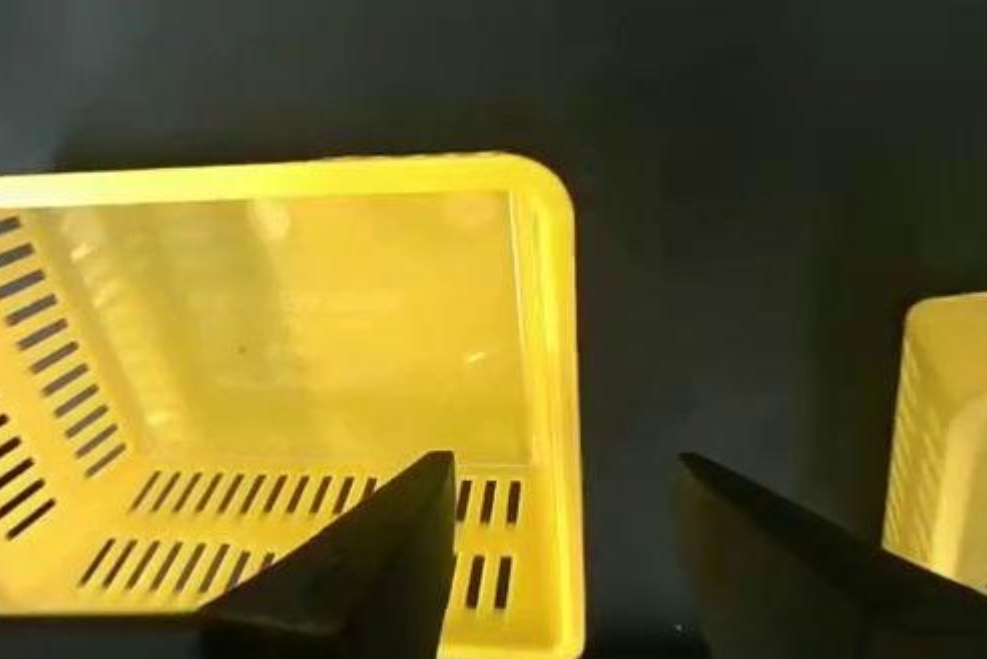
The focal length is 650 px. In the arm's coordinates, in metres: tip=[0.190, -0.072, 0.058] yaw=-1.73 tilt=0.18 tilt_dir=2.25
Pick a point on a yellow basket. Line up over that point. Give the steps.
Yellow basket: at (177, 347)
Going straight down, the gripper lands at: (577, 311)
Gap right in the picture: about -0.117 m
Gap up in the picture: about -0.015 m
Picture right, in the arm's axes = (cos(yaw), sin(yaw)) = (cos(-1.73), sin(-1.73)) = (-0.159, -0.987)
Picture up, in the arm's axes = (-sin(yaw), cos(yaw)) = (0.987, -0.159)
Move = gap right * picture right + gap up * picture up = -0.117 * (-0.159, -0.987) + (-0.015) * (0.987, -0.159) = (0.004, 0.118) m
New position = tip + move = (0.190, -0.072) + (0.004, 0.118) = (0.194, 0.046) m
Distance to move = sqrt(0.004^2 + 0.118^2) = 0.118 m
Lined up before moving (within 0.02 m)? 0.118 >= 0.02, so no
